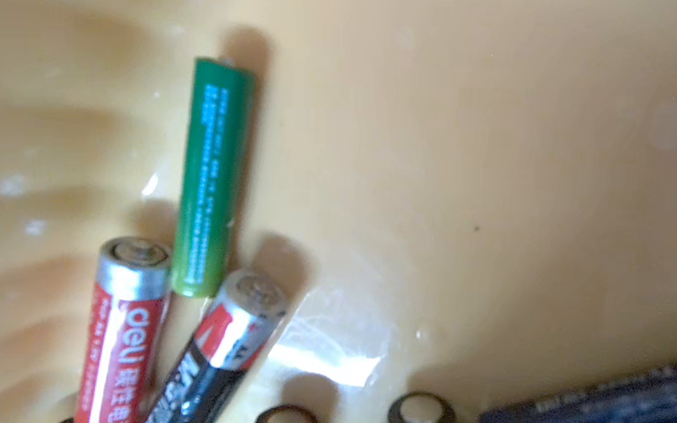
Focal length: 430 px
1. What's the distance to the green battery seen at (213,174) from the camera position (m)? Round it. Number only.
0.08
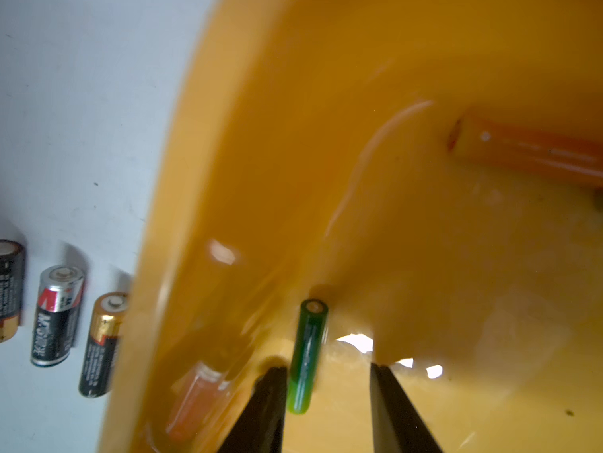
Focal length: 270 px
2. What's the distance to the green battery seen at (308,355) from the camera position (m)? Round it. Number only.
0.10
